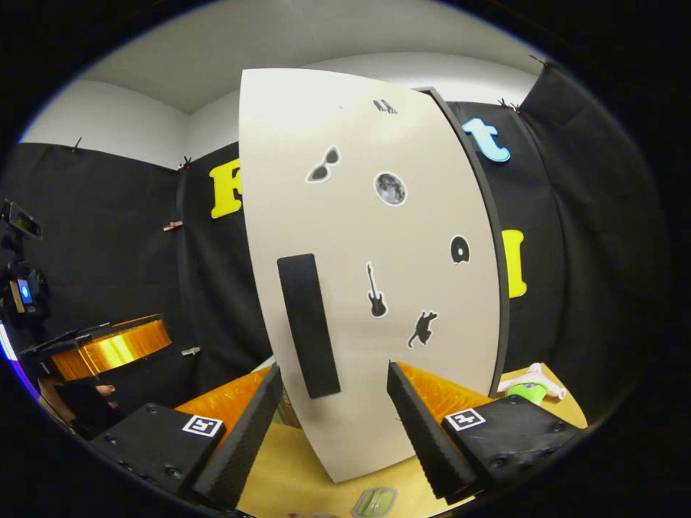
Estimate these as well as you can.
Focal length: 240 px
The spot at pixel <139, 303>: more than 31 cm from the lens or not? Yes.
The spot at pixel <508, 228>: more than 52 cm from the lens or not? Yes.
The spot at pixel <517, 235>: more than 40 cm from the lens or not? Yes.
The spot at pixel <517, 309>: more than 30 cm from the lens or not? Yes.
